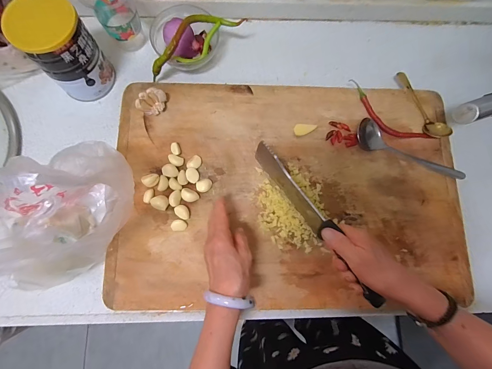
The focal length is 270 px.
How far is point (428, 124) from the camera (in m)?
0.482
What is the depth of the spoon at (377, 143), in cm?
47.5
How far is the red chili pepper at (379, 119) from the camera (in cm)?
49.1
